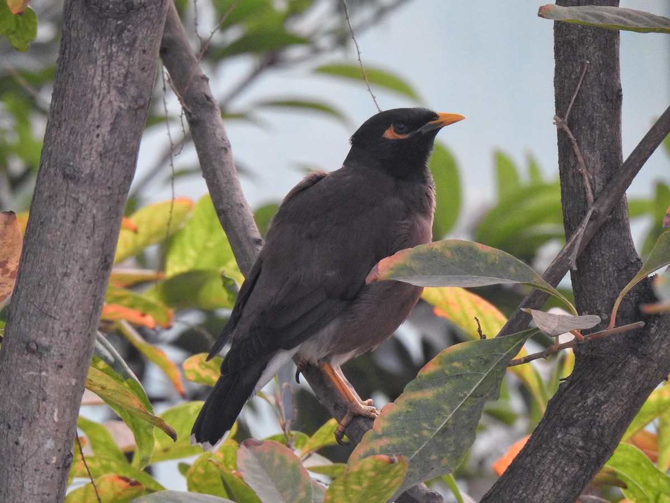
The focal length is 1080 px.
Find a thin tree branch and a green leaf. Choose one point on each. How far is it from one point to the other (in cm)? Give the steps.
Thin tree branch: pixel (573, 140), depth ≈ 58.4 cm
Green leaf: pixel (458, 267), depth ≈ 53.4 cm
Gap across the image ≈ 9.7 cm
Depth gap = 58.4 - 53.4 = 5.0 cm
Distance = √(gap across the image² + depth gap²) = √(9.7² + 5.0²) = 10.9 cm
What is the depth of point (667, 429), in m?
0.685
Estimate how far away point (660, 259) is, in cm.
53.7
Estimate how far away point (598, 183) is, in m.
0.585
